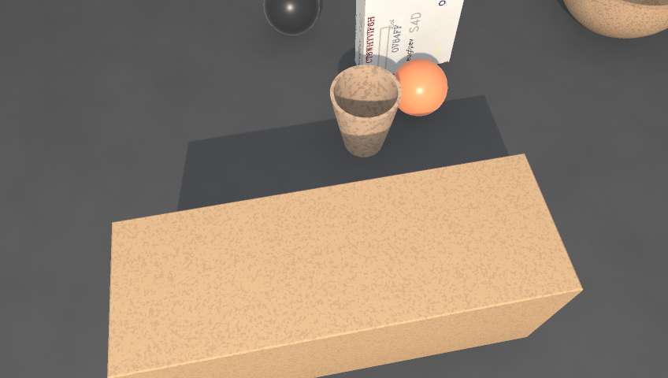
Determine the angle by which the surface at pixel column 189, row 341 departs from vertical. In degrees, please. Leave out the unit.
90
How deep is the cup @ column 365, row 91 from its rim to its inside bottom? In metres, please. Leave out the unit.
0.053
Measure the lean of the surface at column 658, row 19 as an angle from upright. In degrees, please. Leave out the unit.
4
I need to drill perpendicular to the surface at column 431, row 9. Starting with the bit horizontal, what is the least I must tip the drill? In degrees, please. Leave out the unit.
0
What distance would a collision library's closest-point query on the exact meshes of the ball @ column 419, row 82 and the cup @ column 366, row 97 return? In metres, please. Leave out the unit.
0.014
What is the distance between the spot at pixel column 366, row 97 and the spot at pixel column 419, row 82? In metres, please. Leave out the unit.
0.039
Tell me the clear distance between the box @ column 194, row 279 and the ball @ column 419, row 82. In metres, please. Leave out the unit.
0.090
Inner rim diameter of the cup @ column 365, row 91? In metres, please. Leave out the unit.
0.043
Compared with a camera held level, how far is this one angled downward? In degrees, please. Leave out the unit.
61
